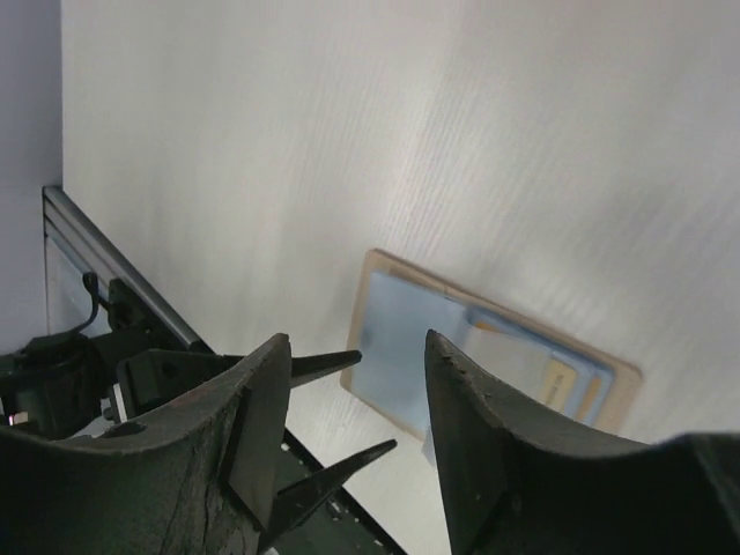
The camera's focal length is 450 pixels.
Q1. Figure out whether the spot at pixel <61, 431> or the spot at pixel <152, 346> is nearer the camera.
A1. the spot at pixel <61, 431>

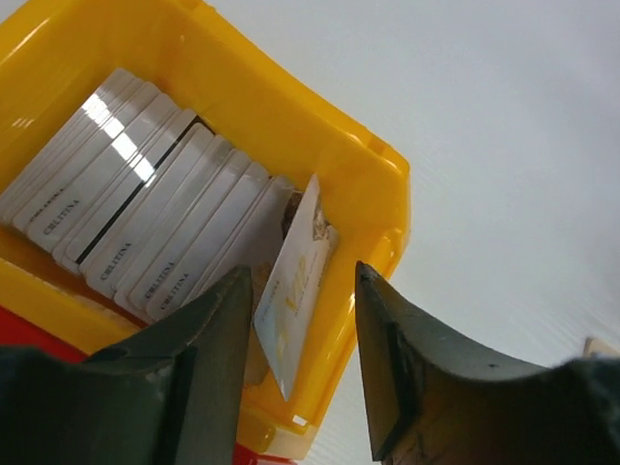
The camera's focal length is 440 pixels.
Q2. Figure out whether the spot at pixel <518, 75> or the spot at pixel <153, 405> is nearer the camera.
A2. the spot at pixel <153, 405>

